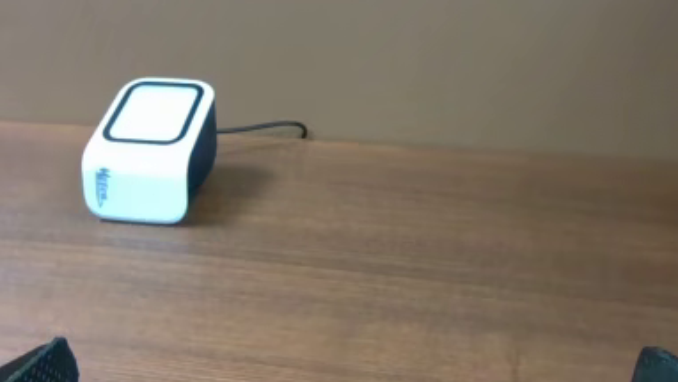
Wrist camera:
**Question:** I'd like the distance from the camera to the surface at (112, 31). Use a full sentence.
**Answer:** In camera coordinates, the surface at (112, 31) has a depth of 613 mm.

**Question:** What distance separates the surface at (77, 281) from the camera? Use a full sentence.
**Answer:** In this image, the depth of the surface at (77, 281) is roughly 416 mm.

**Question:** camera to the surface at (586, 260) distance pls
Use a full sentence.
**Answer:** Seen from the camera, the surface at (586, 260) lies at a depth of 442 mm.

**Question:** distance camera the surface at (64, 6)
Tell me briefly.
**Answer:** The scene depth at the surface at (64, 6) is 606 mm.

**Question:** I want to know how far the surface at (302, 68) is from the camera. Use a full sentence.
**Answer:** Relative to the camera, the surface at (302, 68) sits at a depth of 605 mm.

**Question:** The surface at (567, 242) — depth? Use a full sentence.
**Answer:** The camera is separated from the surface at (567, 242) by 465 mm.

**Question:** distance from camera to the surface at (23, 23)? Use a full sentence.
**Answer:** In this image, the depth of the surface at (23, 23) is roughly 622 mm.

